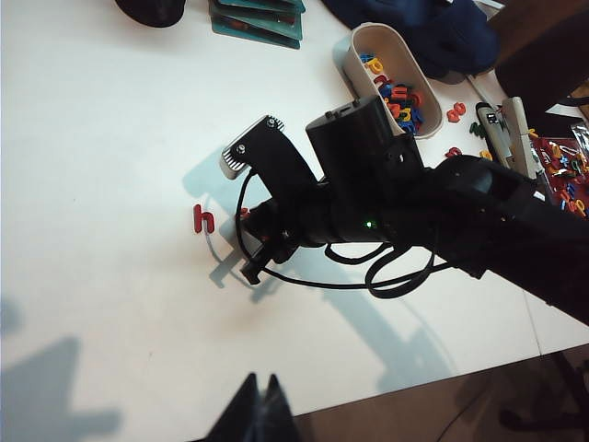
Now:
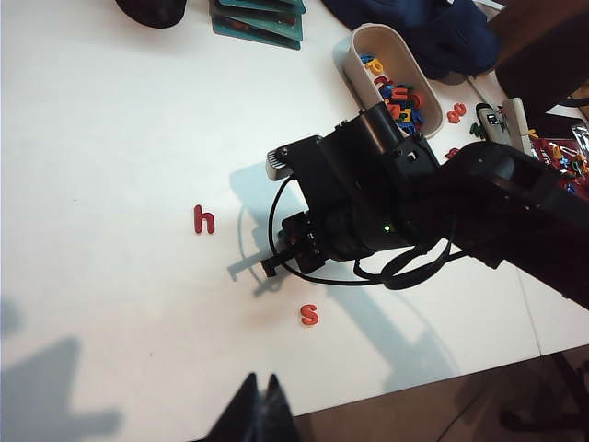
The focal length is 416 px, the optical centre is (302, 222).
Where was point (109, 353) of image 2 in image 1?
[109, 352]
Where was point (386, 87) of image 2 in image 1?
[385, 86]
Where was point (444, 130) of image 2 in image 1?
[443, 129]
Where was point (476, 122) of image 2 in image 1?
[475, 122]
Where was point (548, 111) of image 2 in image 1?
[547, 111]
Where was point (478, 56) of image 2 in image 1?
[477, 56]
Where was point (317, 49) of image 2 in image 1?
[317, 48]
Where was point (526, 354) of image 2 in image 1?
[526, 354]
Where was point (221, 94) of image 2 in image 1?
[220, 94]
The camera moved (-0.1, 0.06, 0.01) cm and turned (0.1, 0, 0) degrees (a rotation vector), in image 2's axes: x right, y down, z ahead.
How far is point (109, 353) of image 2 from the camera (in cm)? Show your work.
In image 1: (109, 352)
Lens distortion: small
Without the rotation = (109, 352) rotated by (-0.1, 0, 0) degrees = (109, 353)
Parallax in x = 109 - 109 = 0 px, too small to triangulate
Estimated depth ≈ 38.3 cm
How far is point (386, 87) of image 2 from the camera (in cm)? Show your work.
In image 1: (385, 86)
Lens distortion: small
Without the rotation = (385, 86) rotated by (-0.1, 0, 0) degrees = (385, 87)
Parallax in x = 385 - 386 = -1 px, too small to triangulate
Estimated depth ≈ 64.8 cm
